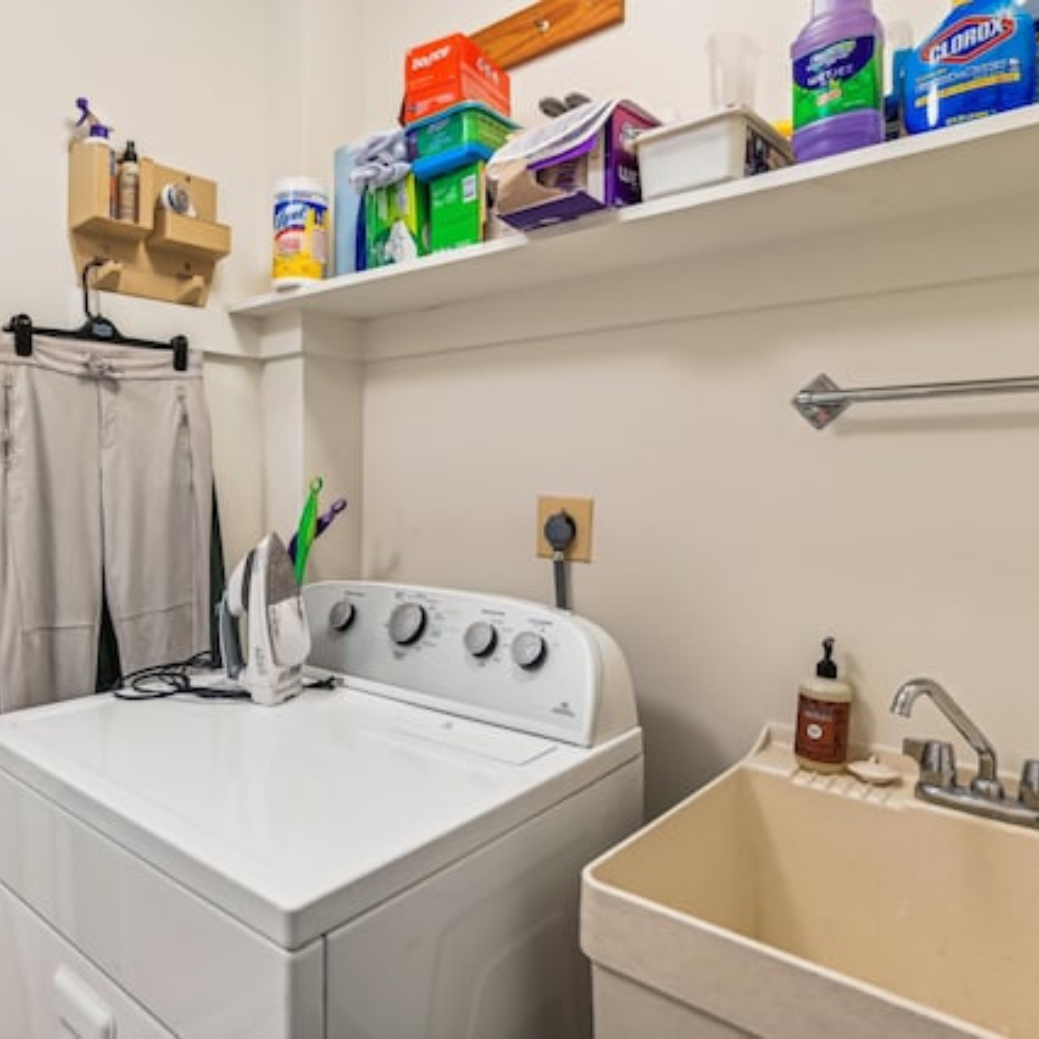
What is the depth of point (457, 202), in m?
1.26
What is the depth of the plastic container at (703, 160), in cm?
96.9
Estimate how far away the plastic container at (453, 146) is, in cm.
127.1
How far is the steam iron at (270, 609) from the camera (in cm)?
122.6
